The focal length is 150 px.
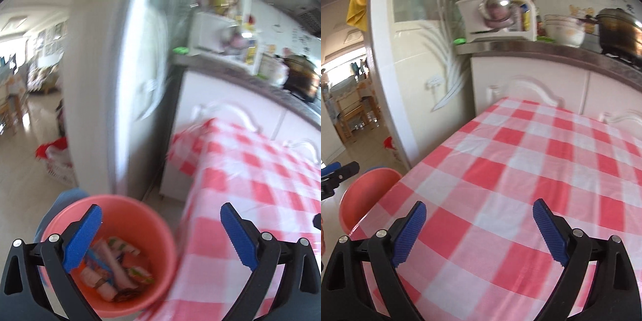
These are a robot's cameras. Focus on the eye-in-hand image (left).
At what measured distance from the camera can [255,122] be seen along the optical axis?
1.566 ft

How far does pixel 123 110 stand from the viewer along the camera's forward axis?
293mm

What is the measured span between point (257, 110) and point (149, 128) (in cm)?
42.8

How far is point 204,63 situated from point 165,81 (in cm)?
18.1

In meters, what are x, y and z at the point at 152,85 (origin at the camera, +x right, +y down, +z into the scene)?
(-0.026, -0.254, 0.470)

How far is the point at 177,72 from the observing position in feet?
2.102

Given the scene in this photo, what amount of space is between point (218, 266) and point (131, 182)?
50.6 cm

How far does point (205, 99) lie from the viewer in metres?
0.500

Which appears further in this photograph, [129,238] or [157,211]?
[157,211]

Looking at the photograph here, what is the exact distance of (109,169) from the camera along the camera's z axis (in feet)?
1.192

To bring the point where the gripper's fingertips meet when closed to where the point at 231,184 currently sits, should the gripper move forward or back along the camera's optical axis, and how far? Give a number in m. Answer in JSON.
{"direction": "forward", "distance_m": 0.118}

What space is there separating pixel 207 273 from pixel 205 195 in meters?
0.120

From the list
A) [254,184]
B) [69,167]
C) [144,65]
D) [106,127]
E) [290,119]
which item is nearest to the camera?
[254,184]

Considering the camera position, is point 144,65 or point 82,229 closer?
point 82,229

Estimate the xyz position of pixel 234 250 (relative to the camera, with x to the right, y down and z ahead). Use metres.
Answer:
(0.094, 0.114, 0.151)

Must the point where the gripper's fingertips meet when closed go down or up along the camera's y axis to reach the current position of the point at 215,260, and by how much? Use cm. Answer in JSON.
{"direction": "down", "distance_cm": 7.9}

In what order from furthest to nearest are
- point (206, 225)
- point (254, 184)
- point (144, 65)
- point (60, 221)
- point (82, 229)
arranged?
point (144, 65) → point (254, 184) → point (60, 221) → point (206, 225) → point (82, 229)

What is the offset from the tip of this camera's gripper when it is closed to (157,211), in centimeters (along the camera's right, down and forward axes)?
(-1.7, 25.7, 70.1)

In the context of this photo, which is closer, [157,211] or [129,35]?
[129,35]

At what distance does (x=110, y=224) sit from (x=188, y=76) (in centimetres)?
51.6

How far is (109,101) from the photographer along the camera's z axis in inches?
10.40

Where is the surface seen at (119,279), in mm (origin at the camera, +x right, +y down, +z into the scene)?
(-88, 251, 240)

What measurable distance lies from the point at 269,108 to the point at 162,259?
1.895 feet

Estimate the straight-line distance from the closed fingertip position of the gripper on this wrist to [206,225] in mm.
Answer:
92

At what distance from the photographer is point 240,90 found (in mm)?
437

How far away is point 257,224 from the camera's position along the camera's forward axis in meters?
0.184

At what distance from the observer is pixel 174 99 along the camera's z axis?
731mm
